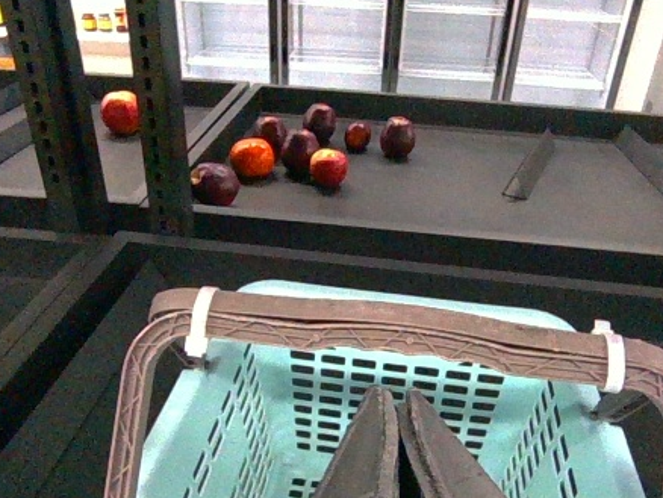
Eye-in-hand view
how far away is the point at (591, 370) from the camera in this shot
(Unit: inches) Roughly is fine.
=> 11 in.
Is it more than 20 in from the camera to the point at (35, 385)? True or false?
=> True.
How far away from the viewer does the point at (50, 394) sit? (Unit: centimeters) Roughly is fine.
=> 64 cm.
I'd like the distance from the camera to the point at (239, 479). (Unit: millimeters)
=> 479 mm.
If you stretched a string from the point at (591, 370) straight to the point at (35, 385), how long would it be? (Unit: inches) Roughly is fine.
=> 23 in.
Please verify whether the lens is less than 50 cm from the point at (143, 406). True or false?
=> True.
